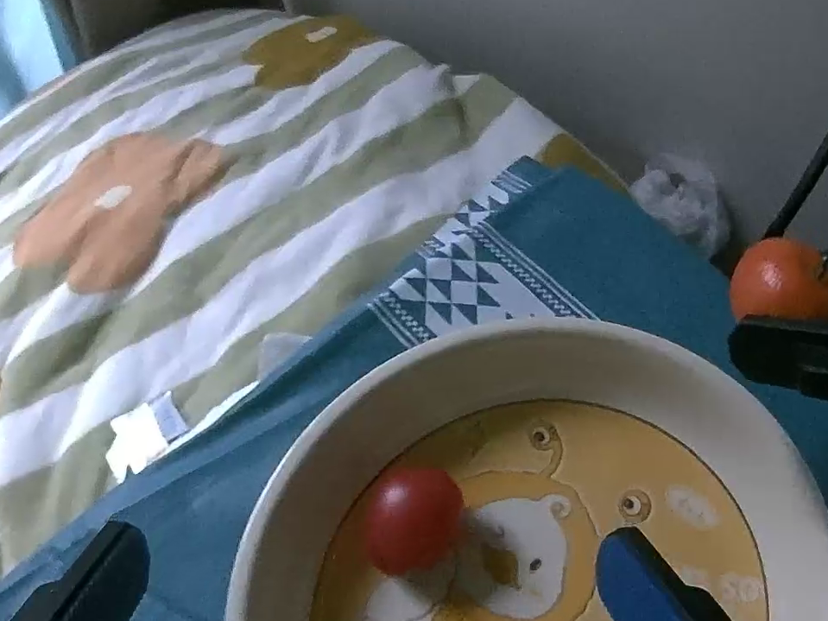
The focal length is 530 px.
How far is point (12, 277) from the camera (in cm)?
51.6
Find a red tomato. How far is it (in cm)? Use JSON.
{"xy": [419, 503], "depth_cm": 15.5}
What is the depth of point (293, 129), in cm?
60.7
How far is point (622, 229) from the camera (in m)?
0.235
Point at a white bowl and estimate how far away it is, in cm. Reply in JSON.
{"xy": [457, 375], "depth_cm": 17.9}
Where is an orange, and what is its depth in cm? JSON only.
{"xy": [783, 277], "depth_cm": 10.7}
